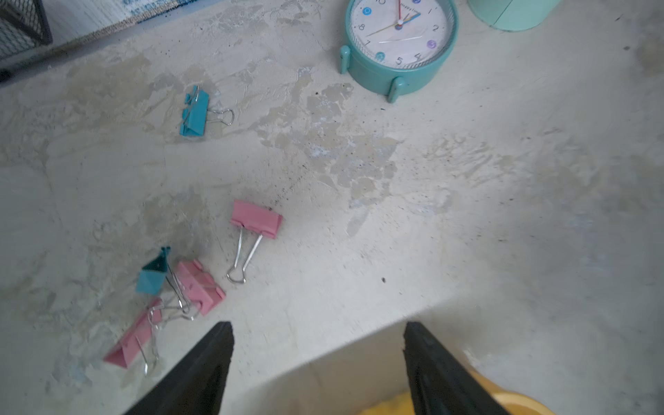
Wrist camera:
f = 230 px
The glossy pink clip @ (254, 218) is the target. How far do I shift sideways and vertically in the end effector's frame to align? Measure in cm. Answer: It's 6.8 centimeters to the left and 3.5 centimeters down in the gripper's frame.
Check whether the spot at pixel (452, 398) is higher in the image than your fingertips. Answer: No.
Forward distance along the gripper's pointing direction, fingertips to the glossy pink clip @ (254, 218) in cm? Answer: The glossy pink clip @ (254, 218): 14.4 centimeters.
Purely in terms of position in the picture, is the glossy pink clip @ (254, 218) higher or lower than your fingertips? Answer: In the picture, the glossy pink clip @ (254, 218) appears higher than the fingertips.
